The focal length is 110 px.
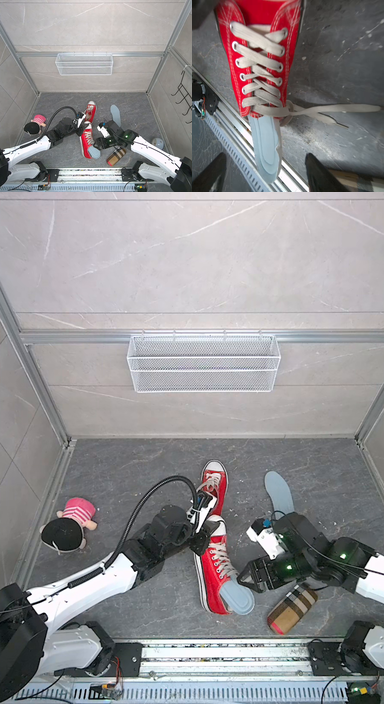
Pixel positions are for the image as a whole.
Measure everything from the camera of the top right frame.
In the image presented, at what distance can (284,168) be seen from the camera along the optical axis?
249mm

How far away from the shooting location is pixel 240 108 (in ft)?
0.410

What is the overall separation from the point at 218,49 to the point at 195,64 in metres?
0.155

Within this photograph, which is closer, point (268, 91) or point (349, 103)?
point (268, 91)

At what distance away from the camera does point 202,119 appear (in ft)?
1.157

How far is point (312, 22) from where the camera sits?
0.218 meters

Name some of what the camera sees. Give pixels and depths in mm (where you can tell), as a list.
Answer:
- red lace-up shoe [262,57]
- pale blue insole [265,146]: 133 mm

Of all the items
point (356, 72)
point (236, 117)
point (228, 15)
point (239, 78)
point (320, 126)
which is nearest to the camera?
point (228, 15)

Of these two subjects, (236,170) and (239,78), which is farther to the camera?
(236,170)

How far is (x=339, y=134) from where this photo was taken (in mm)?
209

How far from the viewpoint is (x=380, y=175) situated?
0.635 feet

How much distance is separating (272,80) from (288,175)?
8.87 inches

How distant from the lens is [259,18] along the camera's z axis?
93 millimetres

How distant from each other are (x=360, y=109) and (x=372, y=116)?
0.016 meters

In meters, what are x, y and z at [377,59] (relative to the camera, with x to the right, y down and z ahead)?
(0.129, -0.050, 0.189)

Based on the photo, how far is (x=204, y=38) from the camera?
0.349 meters

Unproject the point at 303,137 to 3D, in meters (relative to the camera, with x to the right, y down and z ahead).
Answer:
(0.030, 0.080, 0.231)

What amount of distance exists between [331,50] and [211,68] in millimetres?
370
